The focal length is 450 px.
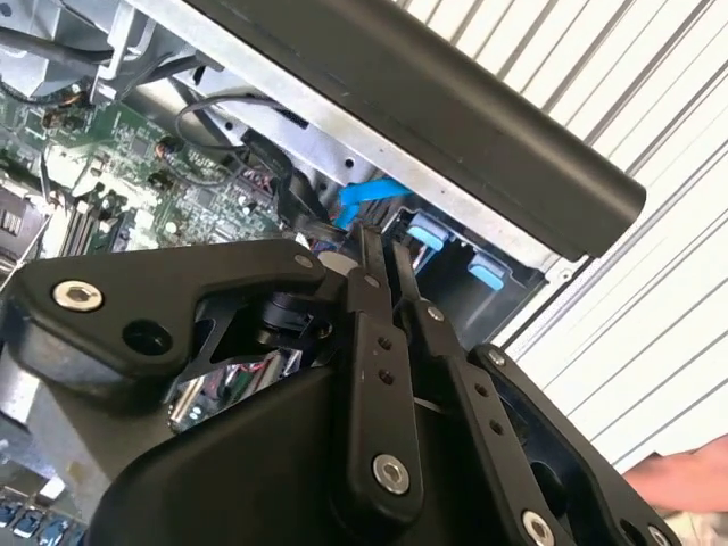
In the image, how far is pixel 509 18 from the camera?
0.912 ft

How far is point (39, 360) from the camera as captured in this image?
0.214 feet

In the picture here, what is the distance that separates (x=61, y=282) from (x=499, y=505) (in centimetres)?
7.7

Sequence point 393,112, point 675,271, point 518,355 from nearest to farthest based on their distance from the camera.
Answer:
point 393,112
point 675,271
point 518,355

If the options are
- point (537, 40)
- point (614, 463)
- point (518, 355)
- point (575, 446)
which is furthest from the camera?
point (614, 463)

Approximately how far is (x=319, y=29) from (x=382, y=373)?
0.408 ft

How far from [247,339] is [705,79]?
1.075 ft

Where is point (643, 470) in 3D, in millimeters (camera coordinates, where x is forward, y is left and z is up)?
(566, -357, -253)

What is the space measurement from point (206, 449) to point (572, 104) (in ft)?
1.032

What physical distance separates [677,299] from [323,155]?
296 mm

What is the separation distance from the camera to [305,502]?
0.208 ft

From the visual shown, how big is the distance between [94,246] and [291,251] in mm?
308

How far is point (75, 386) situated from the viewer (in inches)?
2.61

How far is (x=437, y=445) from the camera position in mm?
85

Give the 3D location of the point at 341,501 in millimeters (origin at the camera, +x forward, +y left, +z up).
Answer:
(62, 3, -32)

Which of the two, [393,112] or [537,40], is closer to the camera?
[393,112]

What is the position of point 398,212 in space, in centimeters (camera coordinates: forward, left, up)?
(19.6, -1.6, 2.5)

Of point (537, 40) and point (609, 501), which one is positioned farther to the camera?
point (537, 40)

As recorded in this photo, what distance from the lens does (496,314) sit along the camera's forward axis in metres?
0.215

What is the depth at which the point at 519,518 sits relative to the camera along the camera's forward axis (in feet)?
0.217

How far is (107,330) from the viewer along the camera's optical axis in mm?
67

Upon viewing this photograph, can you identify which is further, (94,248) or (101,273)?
(94,248)

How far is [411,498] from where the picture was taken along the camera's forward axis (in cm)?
6.3
